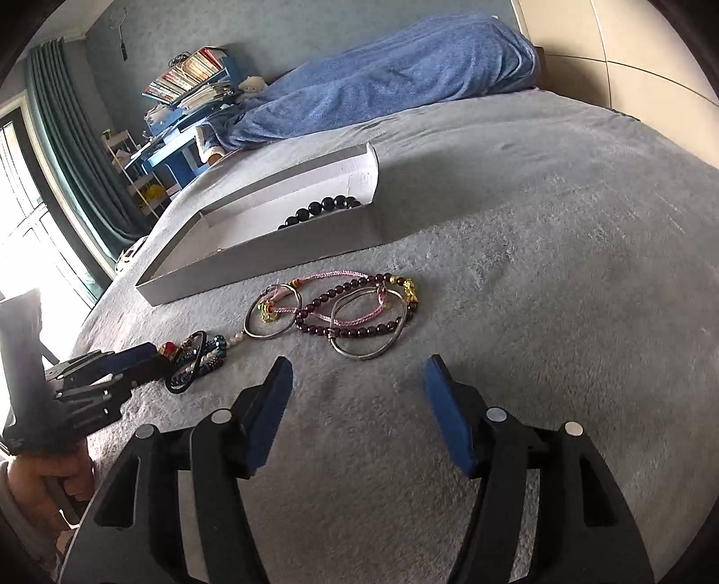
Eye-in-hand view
how far the spot at pixel (318, 284) from the grey blanket at (561, 269)
(Unit: centimetres) No need to be exact. Just the number.

17

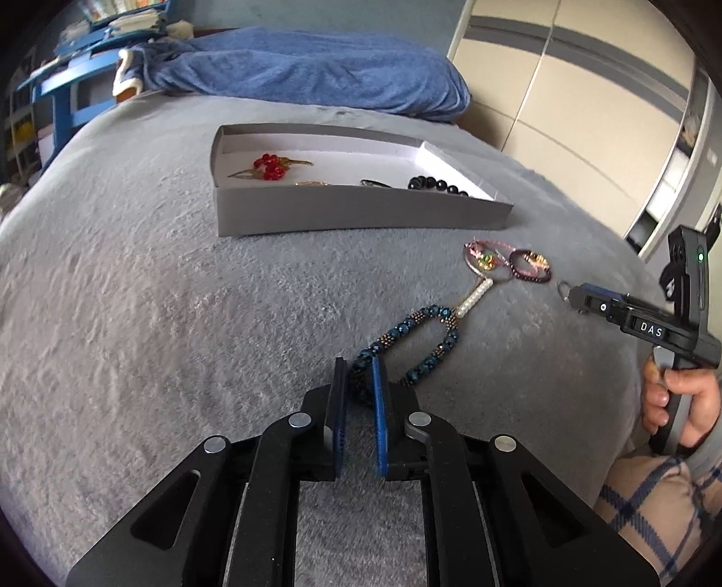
how far the blue pillow at (305, 67) from the grey box at (342, 211)
(Unit: centimetres) No need to be exact. Just the number.

93

